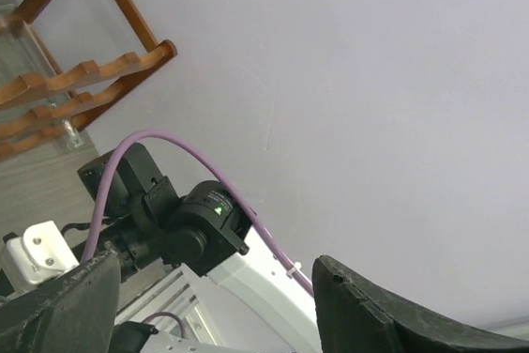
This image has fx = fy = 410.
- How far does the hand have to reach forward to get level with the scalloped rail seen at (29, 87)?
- roughly 281 millimetres
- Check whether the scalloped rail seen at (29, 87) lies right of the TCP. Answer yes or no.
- no
